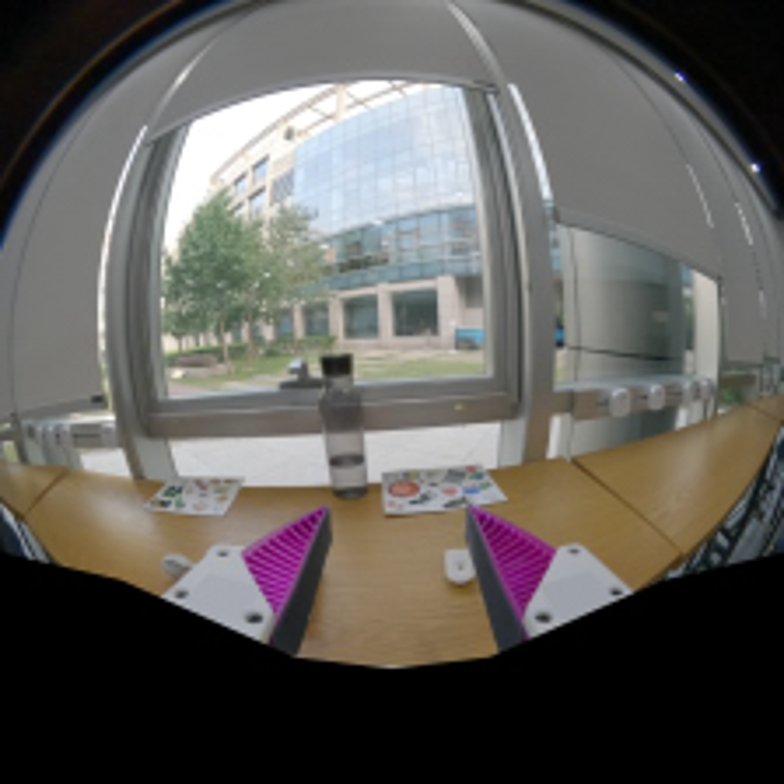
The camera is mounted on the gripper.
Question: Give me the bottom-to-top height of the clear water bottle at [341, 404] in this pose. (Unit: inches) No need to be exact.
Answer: Its top is 10in up.

